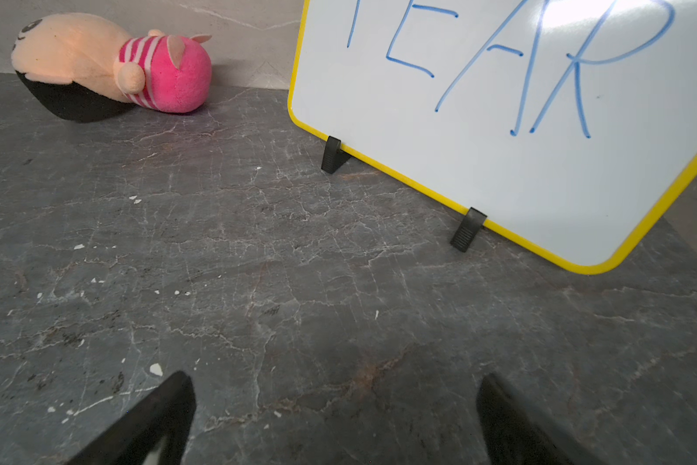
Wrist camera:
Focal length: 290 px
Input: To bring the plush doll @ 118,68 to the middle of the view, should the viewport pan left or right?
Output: left
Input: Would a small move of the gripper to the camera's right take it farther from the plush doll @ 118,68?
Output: yes
